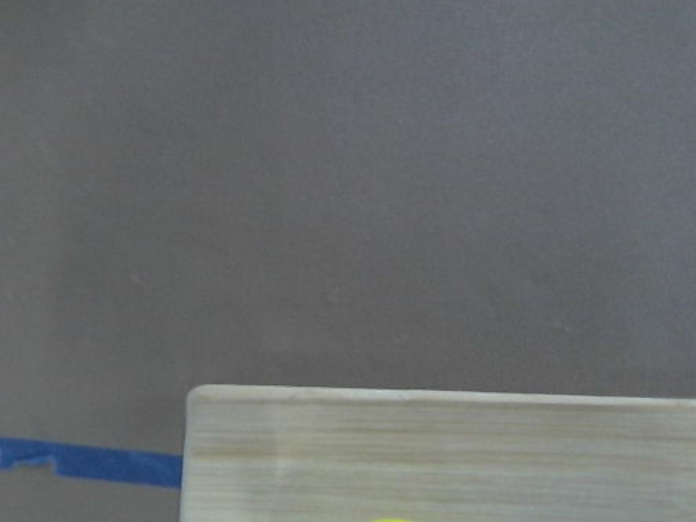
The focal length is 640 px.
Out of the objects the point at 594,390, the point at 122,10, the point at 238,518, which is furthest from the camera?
the point at 122,10

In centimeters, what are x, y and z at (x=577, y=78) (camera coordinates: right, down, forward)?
(7.9, -6.3, 22.2)

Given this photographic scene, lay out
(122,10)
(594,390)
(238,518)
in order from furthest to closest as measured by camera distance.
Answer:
(122,10), (594,390), (238,518)

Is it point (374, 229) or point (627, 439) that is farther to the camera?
point (374, 229)

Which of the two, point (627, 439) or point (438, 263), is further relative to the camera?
point (438, 263)

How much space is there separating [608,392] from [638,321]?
26mm

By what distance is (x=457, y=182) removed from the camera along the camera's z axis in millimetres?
218

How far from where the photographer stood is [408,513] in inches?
7.33

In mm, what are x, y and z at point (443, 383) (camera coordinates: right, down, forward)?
(31, 40, 208)

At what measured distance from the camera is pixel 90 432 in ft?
0.681

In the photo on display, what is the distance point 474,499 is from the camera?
0.612ft

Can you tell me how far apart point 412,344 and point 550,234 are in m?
0.059

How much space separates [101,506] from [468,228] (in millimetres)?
150

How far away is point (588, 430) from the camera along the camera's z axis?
18.9 cm

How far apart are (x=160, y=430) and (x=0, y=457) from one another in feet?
0.176

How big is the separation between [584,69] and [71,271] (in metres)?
0.190

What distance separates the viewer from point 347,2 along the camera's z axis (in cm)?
22.7

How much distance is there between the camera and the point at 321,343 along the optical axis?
21.1cm

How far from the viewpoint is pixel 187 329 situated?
0.212m

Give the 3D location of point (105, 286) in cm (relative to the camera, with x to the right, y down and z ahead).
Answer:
(-8.2, 0.9, 21.4)

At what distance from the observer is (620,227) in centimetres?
21.5

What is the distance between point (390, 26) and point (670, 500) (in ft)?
0.575

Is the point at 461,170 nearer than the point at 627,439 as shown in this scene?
No
